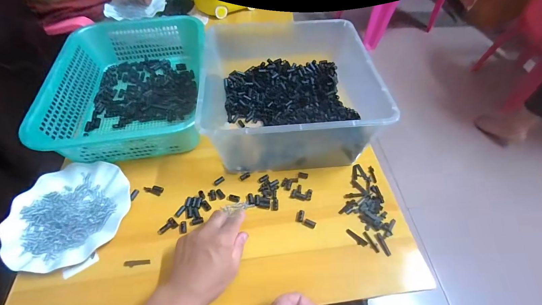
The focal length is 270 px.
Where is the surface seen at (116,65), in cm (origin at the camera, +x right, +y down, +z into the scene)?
(-39.5, -22.2, 68.8)

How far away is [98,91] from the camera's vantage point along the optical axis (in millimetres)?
628

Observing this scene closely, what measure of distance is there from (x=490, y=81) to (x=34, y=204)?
5.652 feet

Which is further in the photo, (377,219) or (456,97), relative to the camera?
(456,97)

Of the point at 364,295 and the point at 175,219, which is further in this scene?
the point at 175,219

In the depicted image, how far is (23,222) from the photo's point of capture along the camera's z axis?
42.4 centimetres

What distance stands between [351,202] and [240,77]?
352mm

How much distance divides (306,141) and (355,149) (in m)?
0.10

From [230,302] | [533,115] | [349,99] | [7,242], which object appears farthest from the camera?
[533,115]

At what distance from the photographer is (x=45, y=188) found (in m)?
0.46

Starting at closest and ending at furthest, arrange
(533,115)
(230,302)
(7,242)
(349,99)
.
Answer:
(230,302) < (7,242) < (349,99) < (533,115)

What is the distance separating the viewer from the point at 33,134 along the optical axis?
43.8 cm

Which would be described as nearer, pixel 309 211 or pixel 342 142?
pixel 309 211

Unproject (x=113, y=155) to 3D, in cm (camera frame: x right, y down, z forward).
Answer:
(-28.7, 0.5, 49.0)

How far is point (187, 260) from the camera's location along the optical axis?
0.35 metres

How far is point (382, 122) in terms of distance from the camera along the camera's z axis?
38.4cm

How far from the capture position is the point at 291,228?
0.43 m

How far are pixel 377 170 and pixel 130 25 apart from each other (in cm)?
66.3

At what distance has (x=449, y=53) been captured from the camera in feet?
4.96

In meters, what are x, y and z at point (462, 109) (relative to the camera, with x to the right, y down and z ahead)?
(0.995, -0.225, 1.401)

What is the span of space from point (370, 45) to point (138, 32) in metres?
1.26

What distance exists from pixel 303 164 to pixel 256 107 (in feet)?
0.55

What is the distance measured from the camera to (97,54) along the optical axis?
2.138 ft
